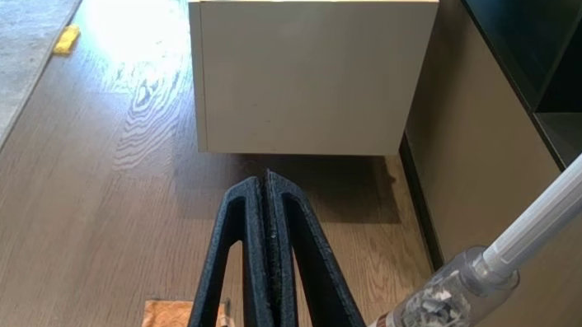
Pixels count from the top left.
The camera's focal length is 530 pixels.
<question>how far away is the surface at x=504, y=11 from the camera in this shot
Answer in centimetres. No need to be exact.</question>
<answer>78 centimetres</answer>
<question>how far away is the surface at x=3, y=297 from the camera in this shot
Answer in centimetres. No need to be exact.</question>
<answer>83 centimetres</answer>
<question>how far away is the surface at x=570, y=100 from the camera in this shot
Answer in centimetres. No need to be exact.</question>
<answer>67 centimetres</answer>
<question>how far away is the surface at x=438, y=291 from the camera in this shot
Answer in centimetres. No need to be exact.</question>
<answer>58 centimetres</answer>
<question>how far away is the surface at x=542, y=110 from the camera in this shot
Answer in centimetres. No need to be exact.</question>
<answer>68 centimetres</answer>
